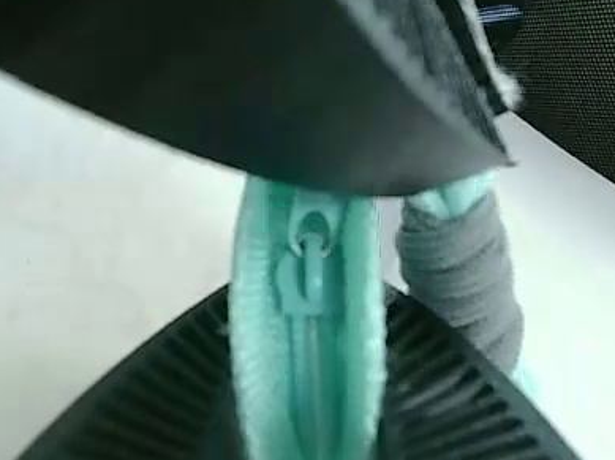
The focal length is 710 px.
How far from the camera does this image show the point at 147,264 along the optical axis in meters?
0.338

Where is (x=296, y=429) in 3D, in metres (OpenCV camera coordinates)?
(-0.002, 0.030, 0.110)

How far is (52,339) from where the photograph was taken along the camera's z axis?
11.66 inches

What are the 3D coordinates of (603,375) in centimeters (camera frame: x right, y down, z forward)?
(16.2, 8.0, 39.2)

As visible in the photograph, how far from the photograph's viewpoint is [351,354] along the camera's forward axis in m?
0.106

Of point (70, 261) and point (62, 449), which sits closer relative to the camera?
point (62, 449)

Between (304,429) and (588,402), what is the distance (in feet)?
1.017

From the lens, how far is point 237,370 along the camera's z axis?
108 mm

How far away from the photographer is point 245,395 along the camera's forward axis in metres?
0.107

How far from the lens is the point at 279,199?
0.107m

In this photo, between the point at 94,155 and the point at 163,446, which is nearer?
the point at 163,446

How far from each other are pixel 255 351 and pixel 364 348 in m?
0.016

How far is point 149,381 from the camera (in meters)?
0.107

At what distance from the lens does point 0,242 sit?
12.54 inches

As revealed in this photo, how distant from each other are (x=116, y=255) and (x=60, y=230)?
0.028m

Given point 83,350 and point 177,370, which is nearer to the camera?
point 177,370

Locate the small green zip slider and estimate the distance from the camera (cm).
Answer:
[312,253], 10.7 cm
